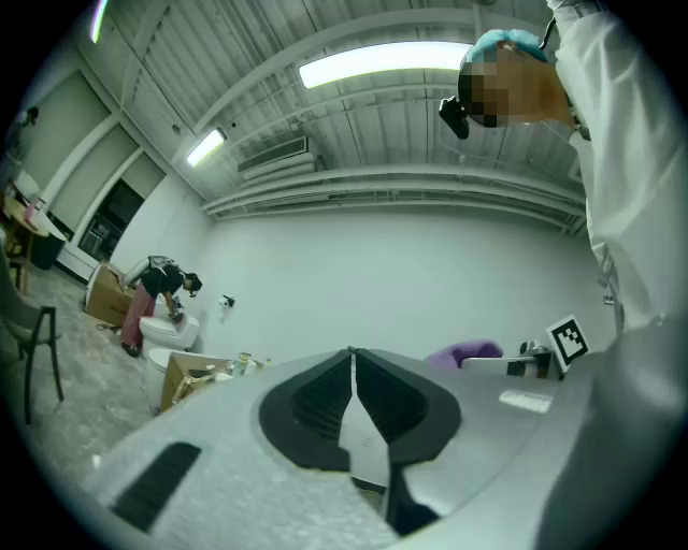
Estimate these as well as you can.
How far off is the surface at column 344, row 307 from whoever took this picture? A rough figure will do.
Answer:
~137 cm.
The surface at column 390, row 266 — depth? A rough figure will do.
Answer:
~142 cm.
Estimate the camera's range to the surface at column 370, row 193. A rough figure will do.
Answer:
~179 cm.
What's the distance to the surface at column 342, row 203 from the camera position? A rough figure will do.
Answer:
~185 cm.
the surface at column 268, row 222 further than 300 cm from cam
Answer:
No.
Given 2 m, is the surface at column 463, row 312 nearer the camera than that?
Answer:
Yes.
